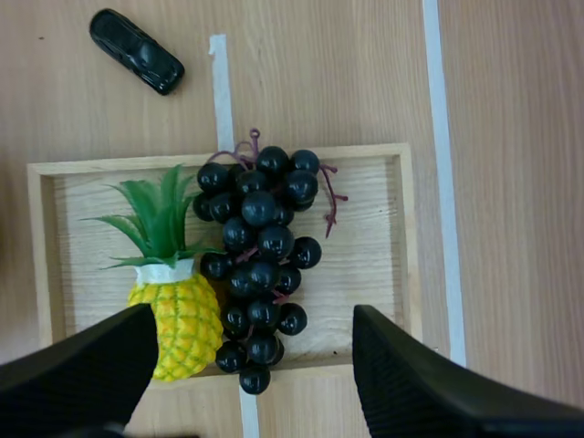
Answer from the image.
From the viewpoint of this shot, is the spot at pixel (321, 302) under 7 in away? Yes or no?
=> no
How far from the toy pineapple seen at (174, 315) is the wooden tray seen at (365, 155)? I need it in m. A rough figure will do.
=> approx. 0.16 m
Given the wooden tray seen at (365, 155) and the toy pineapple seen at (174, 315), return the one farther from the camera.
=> the wooden tray
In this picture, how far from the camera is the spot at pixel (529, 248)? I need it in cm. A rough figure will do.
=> approx. 28 cm
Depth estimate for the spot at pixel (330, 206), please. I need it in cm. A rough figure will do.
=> approx. 26 cm
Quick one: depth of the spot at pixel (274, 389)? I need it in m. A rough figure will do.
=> approx. 0.27 m
